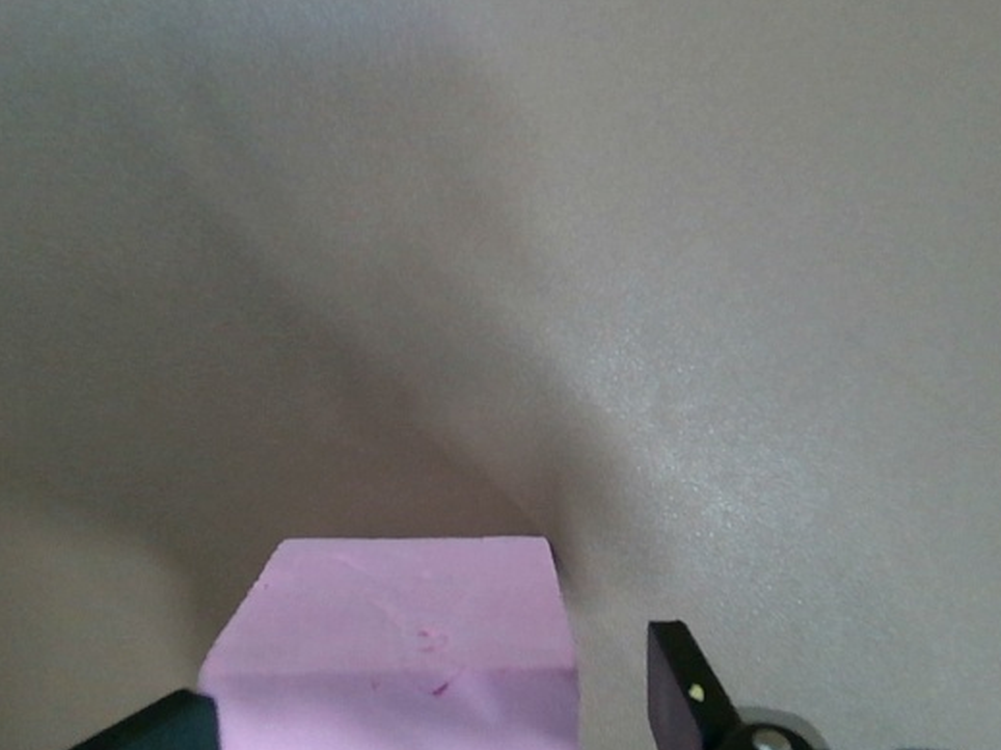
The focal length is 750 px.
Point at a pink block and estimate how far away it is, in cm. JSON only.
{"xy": [390, 677], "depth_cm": 11.7}
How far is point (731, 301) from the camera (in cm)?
17.1
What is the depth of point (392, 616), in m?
0.14
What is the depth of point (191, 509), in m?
0.17
